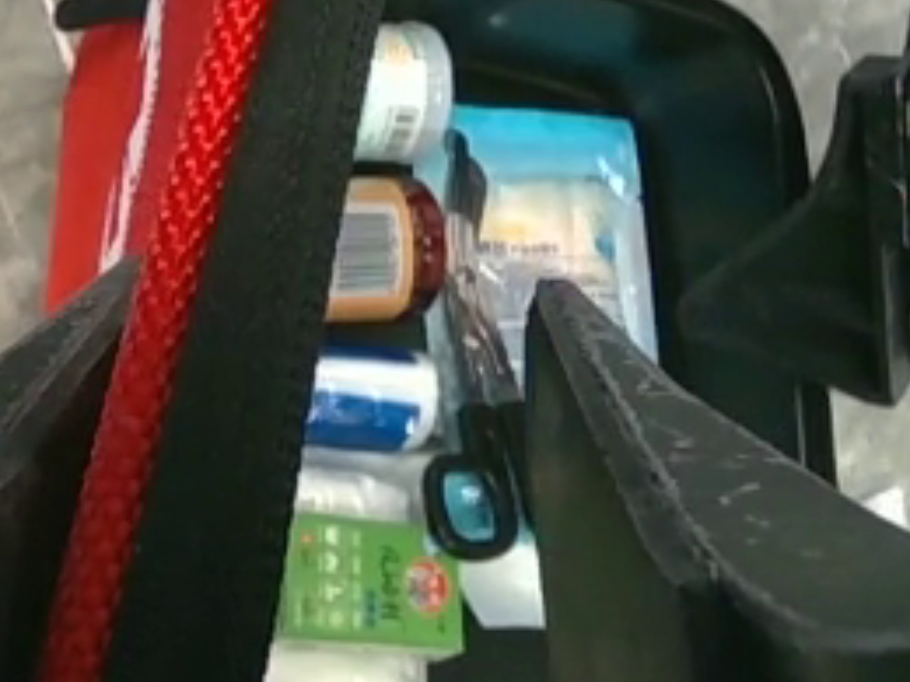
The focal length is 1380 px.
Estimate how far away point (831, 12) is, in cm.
60.9
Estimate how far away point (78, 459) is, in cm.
10.6
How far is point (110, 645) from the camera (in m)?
0.089
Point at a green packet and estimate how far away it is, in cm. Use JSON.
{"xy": [362, 582], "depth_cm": 38.7}
